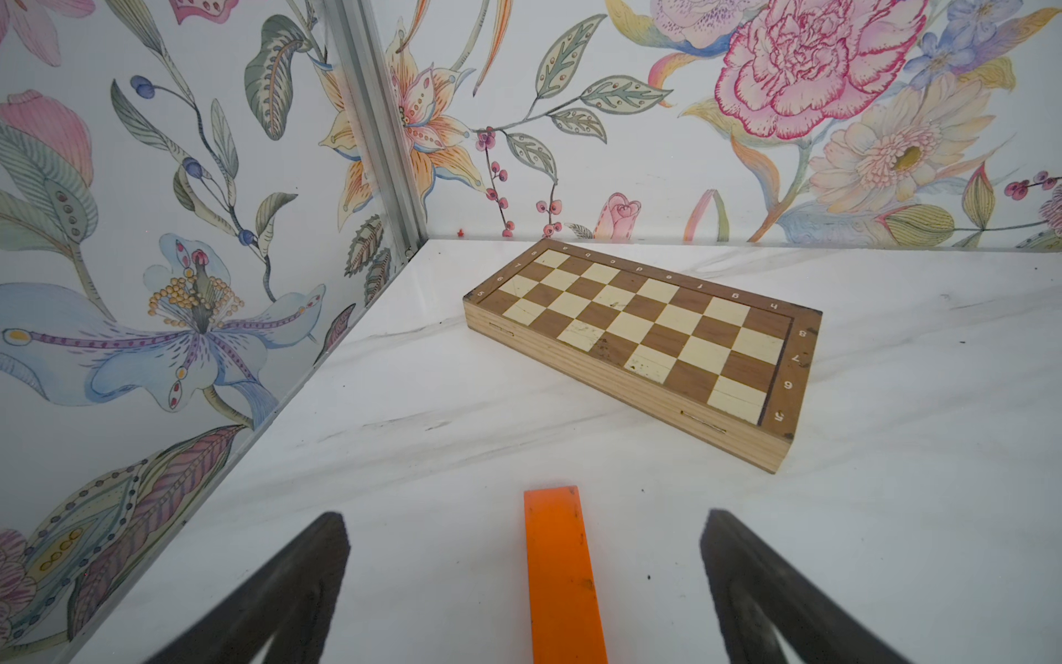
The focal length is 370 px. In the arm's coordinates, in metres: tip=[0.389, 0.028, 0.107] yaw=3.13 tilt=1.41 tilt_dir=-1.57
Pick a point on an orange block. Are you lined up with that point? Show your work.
Orange block: pixel (559, 574)
Going straight down, the gripper lands at: (545, 648)
Offset right in the image ~ 0.008 m
Offset up in the image ~ 0.024 m
Image right, in the arm's axes = (cos(yaw), sin(yaw)) = (cos(3.13), sin(3.13)) = (-1.000, 0.012)
Image up, in the arm's axes = (-sin(yaw), cos(yaw)) = (-0.012, -1.000)
Move = offset right * image right + offset up * image up = 0.008 * (-1.000, 0.012) + 0.024 * (-0.012, -1.000) = (-0.008, -0.024) m
Goal = tip + move = (0.389, 0.028) + (-0.008, -0.024) = (0.381, 0.004) m
Distance to move = sqrt((-0.008)**2 + (-0.024)**2) = 0.025 m
Lined up (within 0.02 m)? 0.025 >= 0.02, so no
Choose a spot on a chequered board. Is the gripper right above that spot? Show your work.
Chequered board: pixel (639, 335)
Going straight down, the gripper lands at: (545, 648)
Offset right in the image ~ 0.073 m
Offset up in the image ~ 0.156 m
Image right, in the arm's axes = (cos(yaw), sin(yaw)) = (cos(3.13), sin(3.13)) = (-1.000, 0.012)
Image up, in the arm's axes = (-sin(yaw), cos(yaw)) = (-0.012, -1.000)
Move = offset right * image right + offset up * image up = 0.073 * (-1.000, 0.012) + 0.156 * (-0.012, -1.000) = (-0.075, -0.155) m
Goal = tip + move = (0.389, 0.028) + (-0.075, -0.155) = (0.314, -0.127) m
Distance to move = sqrt((-0.075)**2 + (-0.155)**2) = 0.172 m
Lined up (within 0.02 m)? 0.172 >= 0.02, so no
